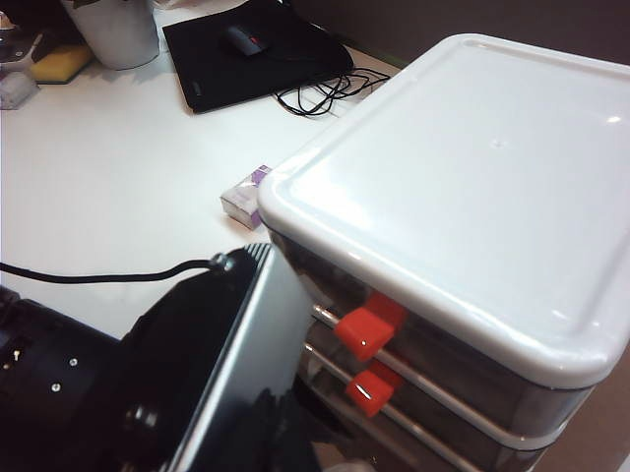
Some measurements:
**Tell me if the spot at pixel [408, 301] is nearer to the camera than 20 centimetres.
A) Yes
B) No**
A

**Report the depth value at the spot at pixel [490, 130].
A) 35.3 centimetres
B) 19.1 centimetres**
B

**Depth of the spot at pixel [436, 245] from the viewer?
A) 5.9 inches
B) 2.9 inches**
A

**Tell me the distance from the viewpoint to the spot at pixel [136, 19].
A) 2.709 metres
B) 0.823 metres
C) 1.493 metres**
B

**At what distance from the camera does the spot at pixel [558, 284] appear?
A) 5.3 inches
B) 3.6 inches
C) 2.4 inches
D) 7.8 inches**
A

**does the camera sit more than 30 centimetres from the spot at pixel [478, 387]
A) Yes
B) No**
B

